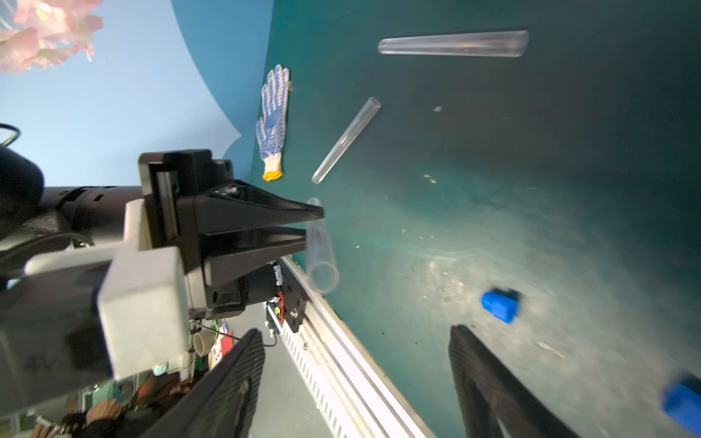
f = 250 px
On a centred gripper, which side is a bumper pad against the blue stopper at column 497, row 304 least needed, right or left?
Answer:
Left.
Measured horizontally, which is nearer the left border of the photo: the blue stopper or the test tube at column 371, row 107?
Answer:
The test tube.
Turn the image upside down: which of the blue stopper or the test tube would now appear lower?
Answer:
The test tube.
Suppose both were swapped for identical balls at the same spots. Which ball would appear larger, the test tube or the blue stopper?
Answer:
The blue stopper.
